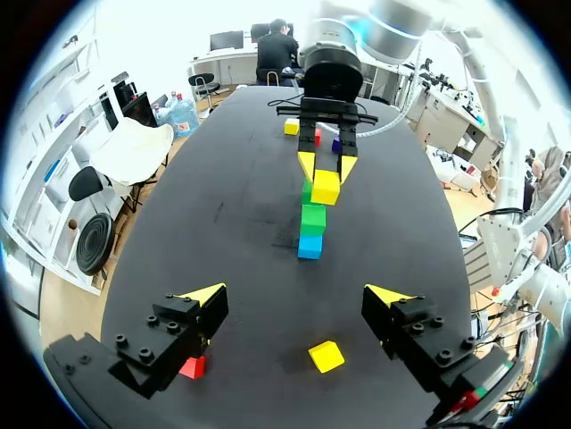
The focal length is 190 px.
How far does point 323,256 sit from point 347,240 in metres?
0.048

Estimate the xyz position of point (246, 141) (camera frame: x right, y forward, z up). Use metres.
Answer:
(-0.112, 0.407, 0.181)

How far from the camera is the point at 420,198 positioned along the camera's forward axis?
0.346 m

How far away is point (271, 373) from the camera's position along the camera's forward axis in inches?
7.03

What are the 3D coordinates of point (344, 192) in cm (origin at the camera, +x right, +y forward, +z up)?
(9.4, 33.8, 4.9)

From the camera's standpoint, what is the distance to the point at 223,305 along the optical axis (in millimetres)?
96

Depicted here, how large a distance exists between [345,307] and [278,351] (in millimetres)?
108

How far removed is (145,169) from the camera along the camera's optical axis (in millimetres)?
863

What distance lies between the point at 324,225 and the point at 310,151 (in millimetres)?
93

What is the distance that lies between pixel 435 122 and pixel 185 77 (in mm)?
3152

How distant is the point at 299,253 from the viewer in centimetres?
25.5

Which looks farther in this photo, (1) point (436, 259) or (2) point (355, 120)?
(1) point (436, 259)

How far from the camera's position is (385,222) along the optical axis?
0.309m

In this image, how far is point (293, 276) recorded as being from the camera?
0.253 m

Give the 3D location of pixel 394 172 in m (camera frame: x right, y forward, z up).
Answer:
(0.234, 0.384, 0.109)

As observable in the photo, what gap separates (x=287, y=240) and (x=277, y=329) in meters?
0.130

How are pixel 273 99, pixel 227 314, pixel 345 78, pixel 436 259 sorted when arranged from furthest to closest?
pixel 273 99, pixel 436 259, pixel 345 78, pixel 227 314

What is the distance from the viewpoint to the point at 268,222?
11.68 inches

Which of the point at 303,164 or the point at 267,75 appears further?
the point at 267,75

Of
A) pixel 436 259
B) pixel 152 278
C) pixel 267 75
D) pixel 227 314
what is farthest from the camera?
pixel 267 75

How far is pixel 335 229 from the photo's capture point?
296 mm

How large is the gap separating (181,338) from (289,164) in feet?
1.166

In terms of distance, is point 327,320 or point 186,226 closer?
point 327,320
